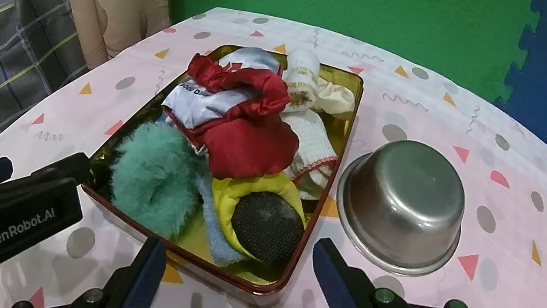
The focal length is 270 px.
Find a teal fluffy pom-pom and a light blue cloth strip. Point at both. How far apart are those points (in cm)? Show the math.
Teal fluffy pom-pom: at (155, 181), depth ≈ 18.0 cm
Light blue cloth strip: at (216, 229), depth ≈ 17.3 cm
Gap in the image plane ≈ 5.3 cm
Depth gap = 18.0 - 17.3 = 0.7 cm
Total distance = sqrt(gap in the image plane^2 + depth gap^2) = sqrt(5.3^2 + 0.7^2) = 5.3 cm
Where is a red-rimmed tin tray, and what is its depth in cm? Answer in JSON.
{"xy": [272, 293], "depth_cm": 13.1}
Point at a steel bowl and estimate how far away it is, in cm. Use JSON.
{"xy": [403, 198], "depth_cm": 16.7}
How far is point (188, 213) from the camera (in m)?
0.203
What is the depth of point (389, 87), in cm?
31.9
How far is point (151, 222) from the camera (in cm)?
18.4
